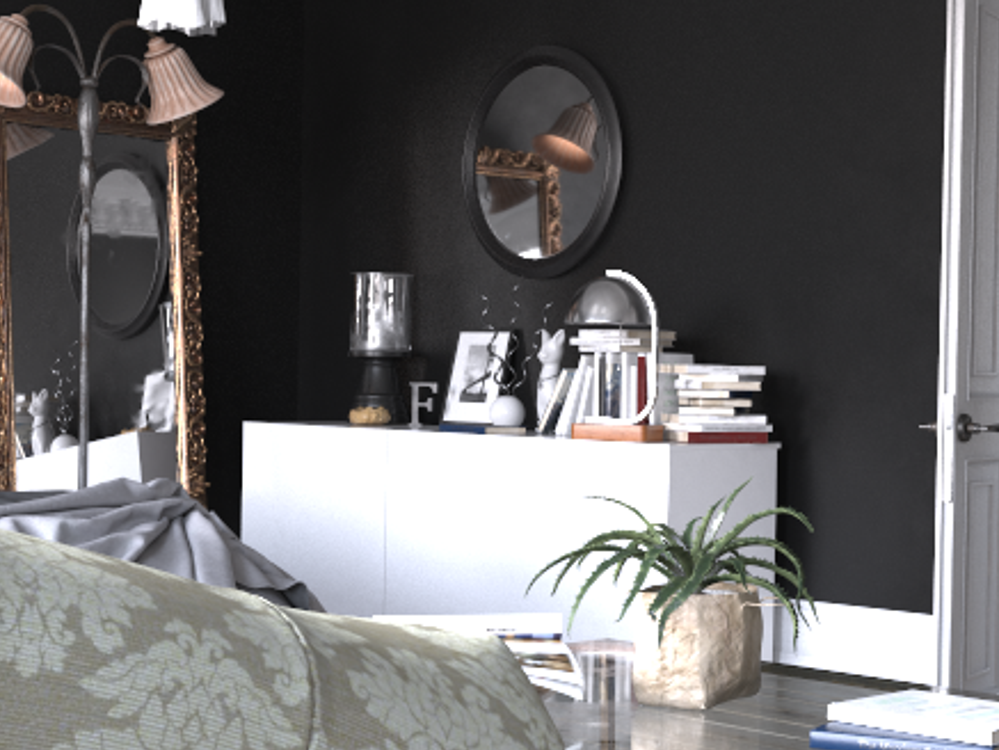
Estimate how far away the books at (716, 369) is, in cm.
711.7
